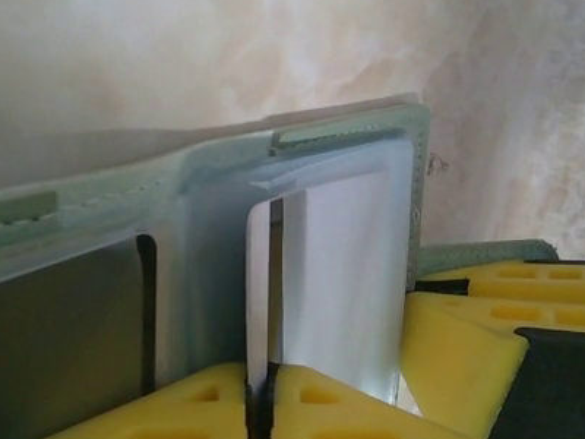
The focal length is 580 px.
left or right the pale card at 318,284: right
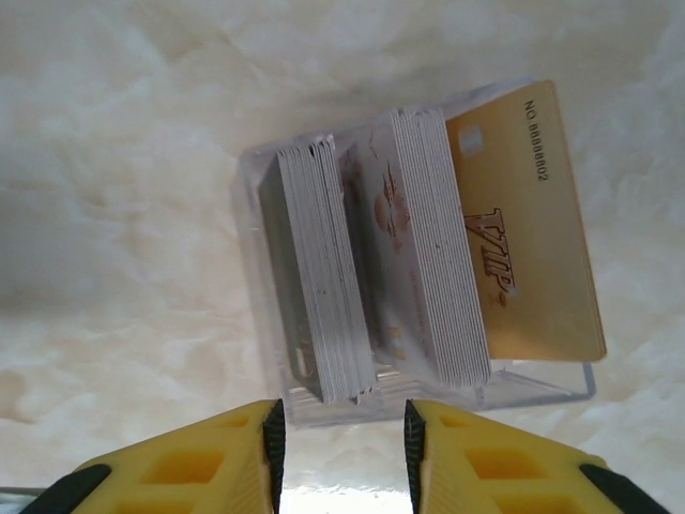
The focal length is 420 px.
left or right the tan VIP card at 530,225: right
